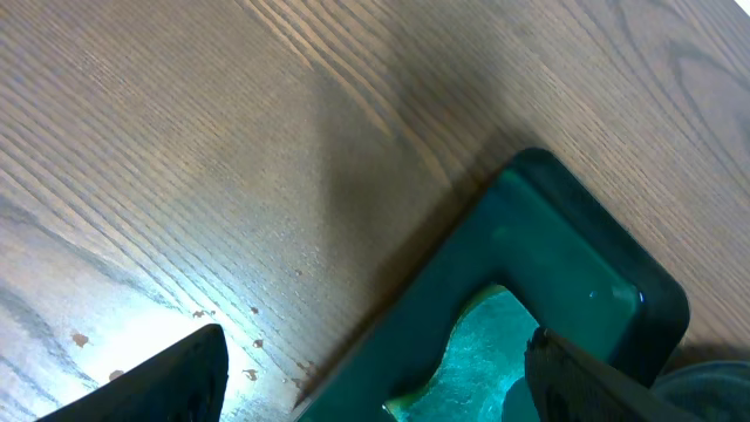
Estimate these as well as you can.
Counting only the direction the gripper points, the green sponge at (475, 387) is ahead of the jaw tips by 10.4cm.
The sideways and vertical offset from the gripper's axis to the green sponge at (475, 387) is 6.5cm right and 14.3cm down.
